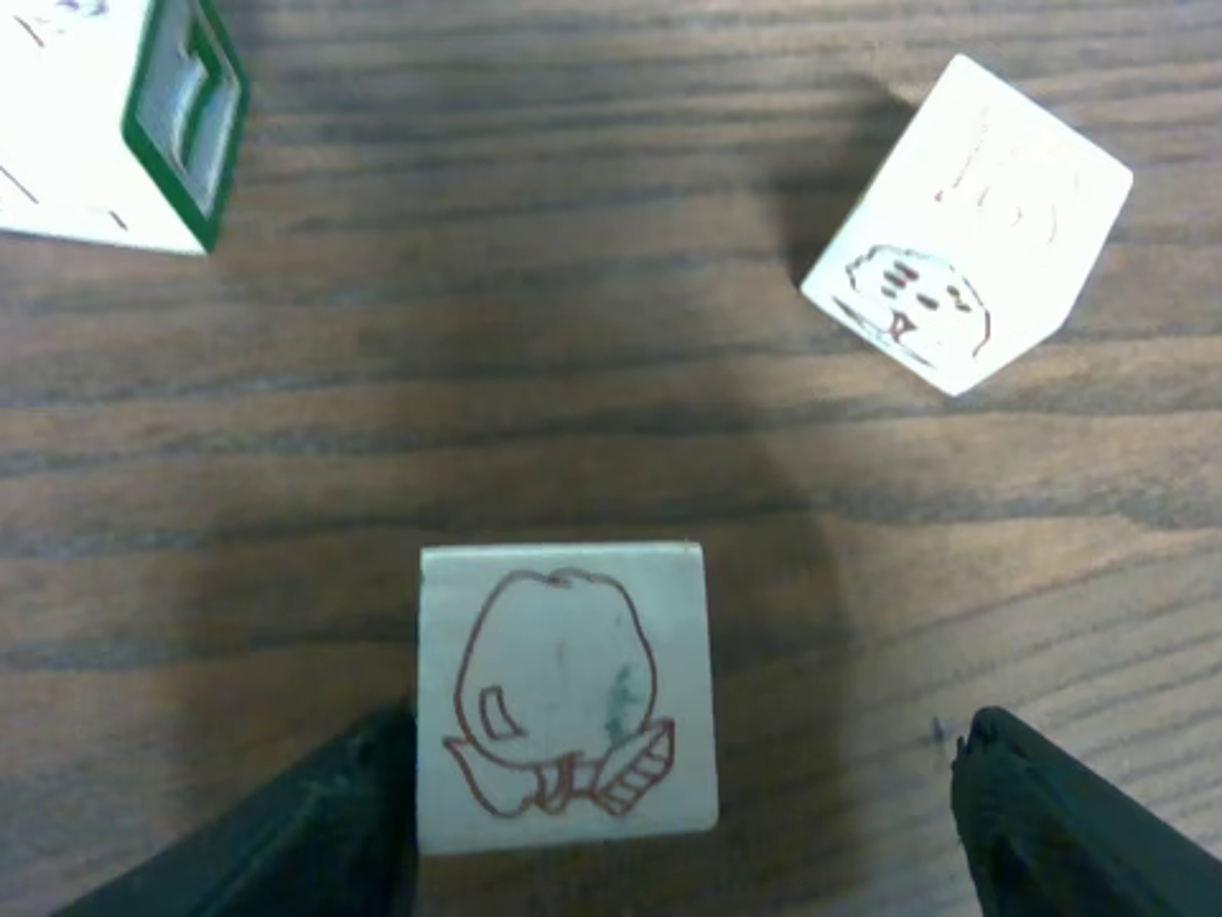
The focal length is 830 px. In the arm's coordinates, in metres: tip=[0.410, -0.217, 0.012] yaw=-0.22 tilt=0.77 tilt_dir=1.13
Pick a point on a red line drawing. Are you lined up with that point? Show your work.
Red line drawing: at (563, 689)
Spot straight below the gripper: (683, 753)
Offset right in the picture ≈ -0.015 m
Offset up in the picture ≈ 0.007 m
Picture right, in the arm's axes = (cos(yaw), sin(yaw)) = (cos(-0.22), sin(-0.22)) = (0.976, -0.218)
Picture up, in the arm's axes = (-sin(yaw), cos(yaw)) = (0.218, 0.976)
Move = offset right × picture right + offset up × picture up = -0.015 × (0.976, -0.218) + 0.007 × (0.218, 0.976) = (-0.013, 0.010) m
New position = tip + move = (0.410, -0.217) + (-0.013, 0.010) = (0.397, -0.207) m
Length of the move = √((-0.013)² + 0.010²) = 0.016 m
Lined up (within 0.02 m)? 0.016 < 0.02, so yes
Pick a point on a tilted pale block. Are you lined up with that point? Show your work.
Tilted pale block: at (966, 225)
Spot straight below the gripper: (683, 753)
Offset right in the picture ≈ 0.034 m
Offset up in the picture ≈ 0.066 m
Picture right, in the arm's axes = (cos(yaw), sin(yaw)) = (cos(-0.22), sin(-0.22)) = (0.976, -0.218)
Picture up, in the arm's axes = (-sin(yaw), cos(yaw)) = (0.218, 0.976)
Move = offset right × picture right + offset up × picture up = 0.034 × (0.976, -0.218) + 0.066 × (0.218, 0.976) = (0.048, 0.057) m
New position = tip + move = (0.410, -0.217) + (0.048, 0.057) = (0.458, -0.160) m
Length of the move = √(0.048² + 0.057²) = 0.075 m
Lined up (within 0.02 m)? 0.075 ≥ 0.02, so no
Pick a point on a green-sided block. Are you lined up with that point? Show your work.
Green-sided block: at (75, 115)
Spot straight below the gripper: (683, 753)
Offset right in the picture ≈ -0.072 m
Offset up in the picture ≈ 0.067 m
Picture right, in the arm's axes = (cos(yaw), sin(yaw)) = (cos(-0.22), sin(-0.22)) = (0.976, -0.218)
Picture up, in the arm's axes = (-sin(yaw), cos(yaw)) = (0.218, 0.976)
Move = offset right × picture right + offset up × picture up = -0.072 × (0.976, -0.218) + 0.067 × (0.218, 0.976) = (-0.056, 0.081) m
New position = tip + move = (0.410, -0.217) + (-0.056, 0.081) = (0.354, -0.136) m
Length of the move = √((-0.056)² + 0.081²) = 0.098 m
Lined up (within 0.02 m)? 0.098 ≥ 0.02, so no
